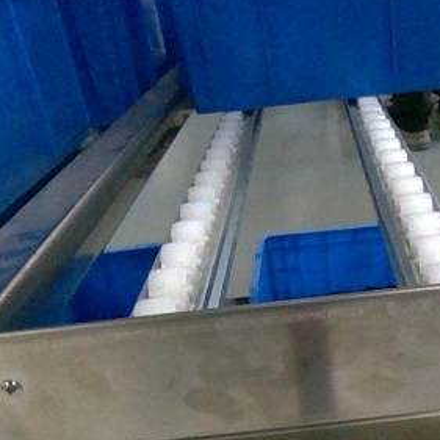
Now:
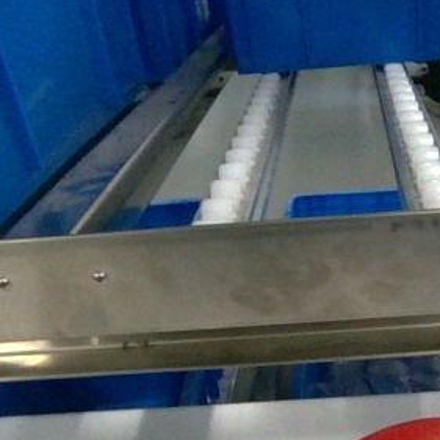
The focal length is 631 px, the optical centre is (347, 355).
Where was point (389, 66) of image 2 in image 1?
[362, 100]
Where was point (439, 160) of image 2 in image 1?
[432, 210]
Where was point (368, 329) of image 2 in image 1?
[362, 431]
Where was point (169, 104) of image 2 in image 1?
[115, 151]
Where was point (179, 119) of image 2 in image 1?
[127, 169]
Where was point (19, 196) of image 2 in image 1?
out of view
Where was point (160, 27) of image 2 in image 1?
[108, 66]
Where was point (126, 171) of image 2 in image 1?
[54, 239]
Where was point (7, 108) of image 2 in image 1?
out of view
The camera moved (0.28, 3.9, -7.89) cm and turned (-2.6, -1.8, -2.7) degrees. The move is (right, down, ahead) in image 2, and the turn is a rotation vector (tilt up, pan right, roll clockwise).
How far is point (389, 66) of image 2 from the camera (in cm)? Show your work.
Same point in image 1: (362, 100)
Lens distortion: small
Without the rotation = (362, 100) rotated by (2.6, 1.8, 2.7) degrees = (395, 67)
Parallax in x = 395 − 389 = 6 px, too small to triangulate
Estimated depth ≈ 77.5 cm
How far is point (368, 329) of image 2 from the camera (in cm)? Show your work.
Same point in image 1: (362, 431)
Lens distortion: small
Without the rotation = (362, 431) rotated by (2.6, 1.8, 2.7) degrees = (379, 403)
Parallax in y = 403 − 329 = 74 px
Pixels from centre = 403 − 355 = 48 px
Depth = (focal length × move down − pixels from centre × move ahead) ÷ parallax = (631 × 3.9 − 48 × (-7.89)) ÷ 74 = (2460.9 − (-378.72)) ÷ 74 = 2839.62 ÷ 74 = 38.4 cm
